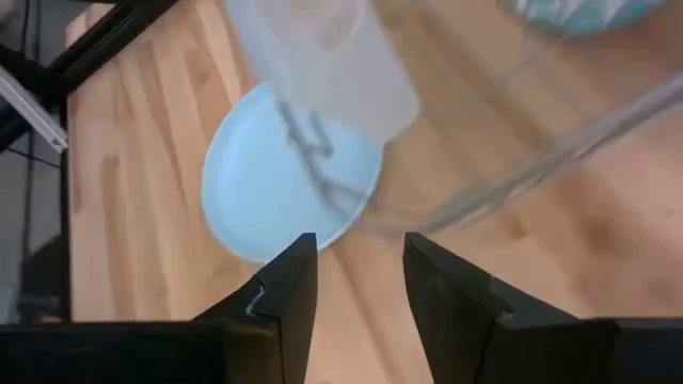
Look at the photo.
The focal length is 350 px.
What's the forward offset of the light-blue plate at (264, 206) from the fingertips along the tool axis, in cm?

The light-blue plate at (264, 206) is 20 cm ahead.

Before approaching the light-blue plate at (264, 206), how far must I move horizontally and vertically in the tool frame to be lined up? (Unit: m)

It's 0.08 m left and 0.07 m down.

